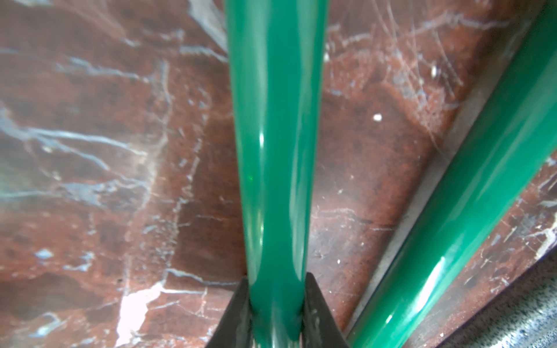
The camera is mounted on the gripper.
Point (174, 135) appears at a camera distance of 6.4 cm.
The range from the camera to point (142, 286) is 8.5 cm.
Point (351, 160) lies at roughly 8.2 cm from the camera.
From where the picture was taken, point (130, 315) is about 9.0 cm away.
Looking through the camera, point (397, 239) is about 10.8 cm away.
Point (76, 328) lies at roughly 8.6 cm from the camera.
